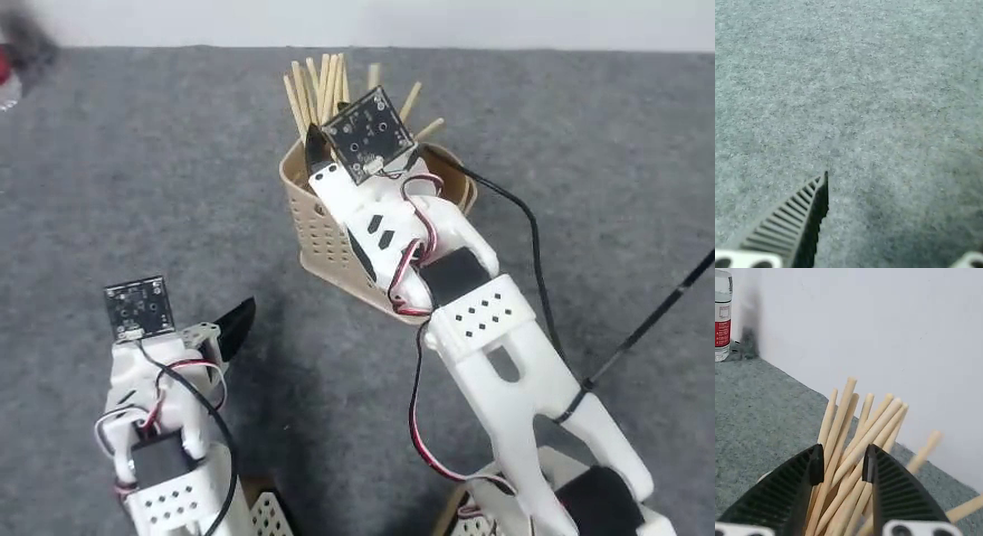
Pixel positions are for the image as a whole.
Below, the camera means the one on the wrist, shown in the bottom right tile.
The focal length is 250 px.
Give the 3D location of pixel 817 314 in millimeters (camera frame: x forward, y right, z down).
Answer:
(436, -55, -151)

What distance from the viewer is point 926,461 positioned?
0.431 metres

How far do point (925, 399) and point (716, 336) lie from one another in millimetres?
393

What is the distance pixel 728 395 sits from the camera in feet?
1.421

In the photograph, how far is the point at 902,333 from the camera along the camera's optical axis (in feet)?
1.211

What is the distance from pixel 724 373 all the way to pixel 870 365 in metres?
0.278

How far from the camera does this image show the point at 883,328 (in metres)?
0.382

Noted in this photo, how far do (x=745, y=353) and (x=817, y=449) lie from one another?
48.3cm

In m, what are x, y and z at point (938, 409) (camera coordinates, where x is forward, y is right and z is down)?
(0.388, 0.136, 0.011)

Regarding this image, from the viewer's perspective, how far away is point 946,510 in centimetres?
36.3

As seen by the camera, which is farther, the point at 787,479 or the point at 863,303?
the point at 863,303

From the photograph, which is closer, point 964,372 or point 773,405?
point 964,372

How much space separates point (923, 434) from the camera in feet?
1.373

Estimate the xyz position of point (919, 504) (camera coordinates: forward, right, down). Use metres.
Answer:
(0.087, 0.024, 0.035)

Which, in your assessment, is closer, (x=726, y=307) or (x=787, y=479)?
(x=787, y=479)

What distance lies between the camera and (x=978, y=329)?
318 millimetres

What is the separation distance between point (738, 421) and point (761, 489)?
0.334 m

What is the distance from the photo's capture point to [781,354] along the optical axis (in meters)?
0.519

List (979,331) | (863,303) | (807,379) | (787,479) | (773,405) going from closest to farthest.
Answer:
(787,479) → (979,331) → (863,303) → (773,405) → (807,379)

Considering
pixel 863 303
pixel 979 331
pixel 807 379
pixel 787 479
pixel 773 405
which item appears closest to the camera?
pixel 787 479

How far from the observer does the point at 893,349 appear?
38.8cm

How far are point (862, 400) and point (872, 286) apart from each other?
189 mm

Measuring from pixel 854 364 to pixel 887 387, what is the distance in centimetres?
7.1
